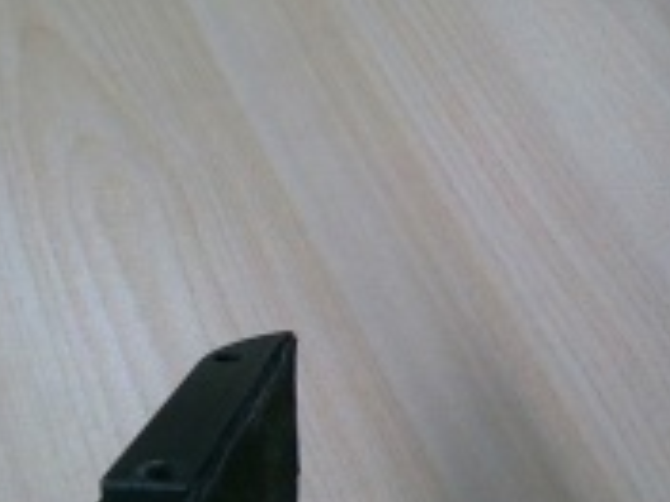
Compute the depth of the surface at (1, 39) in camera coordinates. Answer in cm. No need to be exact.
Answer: It's 22cm away.
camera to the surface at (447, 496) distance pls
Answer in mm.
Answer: 152mm.
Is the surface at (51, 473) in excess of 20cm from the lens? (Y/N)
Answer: N.
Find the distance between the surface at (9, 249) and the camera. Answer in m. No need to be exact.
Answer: Its depth is about 0.20m.
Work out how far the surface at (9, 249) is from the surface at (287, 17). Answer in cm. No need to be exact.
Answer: approx 8cm
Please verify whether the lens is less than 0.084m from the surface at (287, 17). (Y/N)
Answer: N.
